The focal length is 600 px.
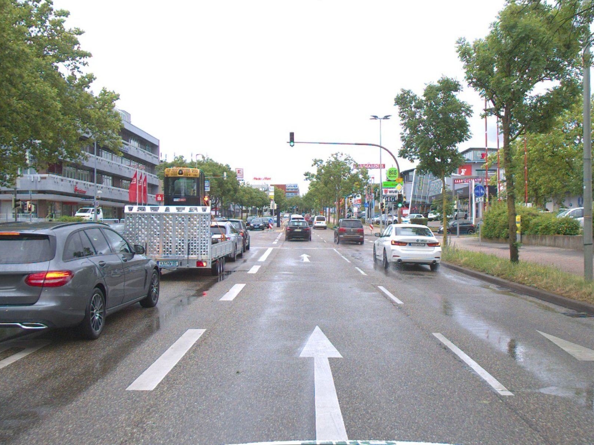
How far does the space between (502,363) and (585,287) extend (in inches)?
250

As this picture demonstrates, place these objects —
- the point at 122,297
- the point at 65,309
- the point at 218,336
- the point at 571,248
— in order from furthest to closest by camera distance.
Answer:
the point at 571,248, the point at 122,297, the point at 218,336, the point at 65,309

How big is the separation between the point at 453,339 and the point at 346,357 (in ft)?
6.02

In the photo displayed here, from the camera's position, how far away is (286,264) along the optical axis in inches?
822

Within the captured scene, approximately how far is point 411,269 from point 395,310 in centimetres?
923

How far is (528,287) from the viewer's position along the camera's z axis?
13.5 metres

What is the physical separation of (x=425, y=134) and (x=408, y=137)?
6.30 ft

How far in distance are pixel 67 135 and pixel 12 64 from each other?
32.0 feet

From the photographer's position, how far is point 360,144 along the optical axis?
36688 millimetres

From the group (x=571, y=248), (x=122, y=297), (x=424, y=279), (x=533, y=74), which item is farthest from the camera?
(x=571, y=248)

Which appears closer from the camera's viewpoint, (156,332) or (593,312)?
(156,332)

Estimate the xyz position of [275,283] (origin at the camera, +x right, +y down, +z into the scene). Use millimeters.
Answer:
(-515, 1406, 14484)

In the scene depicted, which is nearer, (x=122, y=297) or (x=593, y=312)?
(x=122, y=297)

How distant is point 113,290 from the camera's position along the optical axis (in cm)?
825

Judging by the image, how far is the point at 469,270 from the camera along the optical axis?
18.3 m

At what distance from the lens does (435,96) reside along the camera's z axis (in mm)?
23760

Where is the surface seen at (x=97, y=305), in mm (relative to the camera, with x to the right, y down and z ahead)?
(-2577, 1024, 7843)

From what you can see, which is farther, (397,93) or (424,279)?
(397,93)

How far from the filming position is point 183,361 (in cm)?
659

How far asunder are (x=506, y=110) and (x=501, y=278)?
464cm

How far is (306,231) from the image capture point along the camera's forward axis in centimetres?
4178

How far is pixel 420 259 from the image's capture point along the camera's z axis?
18506mm

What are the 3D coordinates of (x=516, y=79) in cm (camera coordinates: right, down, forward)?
(552, -342, 1489)
